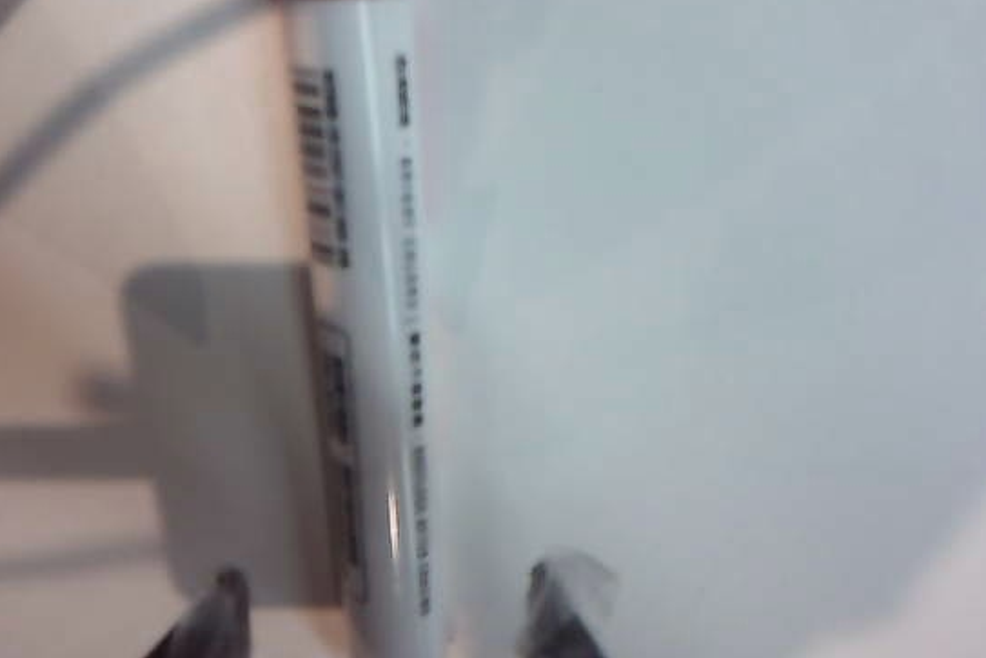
the red marker at (x=369, y=273) distance along gripper axis - 0.029 m
the red marker at (x=369, y=273) up/down from approach axis (gripper frame) - up by 0.022 m
the red marker at (x=369, y=273) L-R distance from jaws - left by 0.005 m
